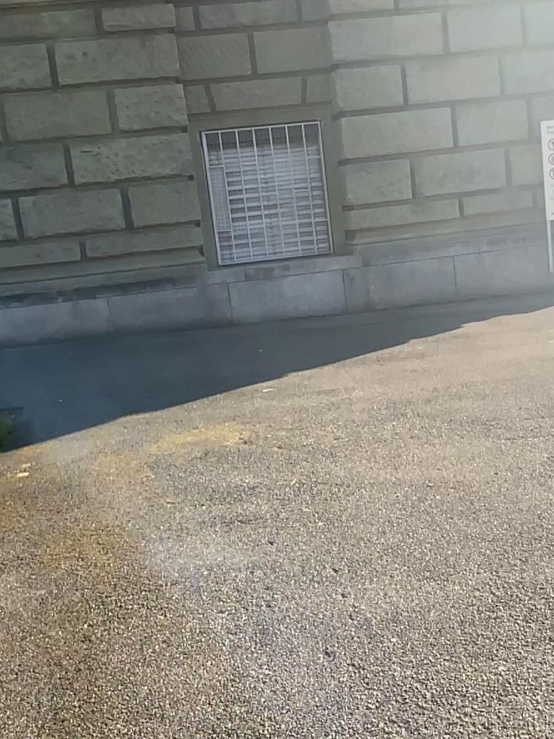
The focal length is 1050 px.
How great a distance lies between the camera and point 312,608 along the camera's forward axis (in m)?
3.50

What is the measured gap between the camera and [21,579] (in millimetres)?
4085

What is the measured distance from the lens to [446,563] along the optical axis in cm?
375

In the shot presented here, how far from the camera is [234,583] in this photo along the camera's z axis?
378 centimetres

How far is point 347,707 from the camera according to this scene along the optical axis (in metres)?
2.85

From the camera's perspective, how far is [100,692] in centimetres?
309
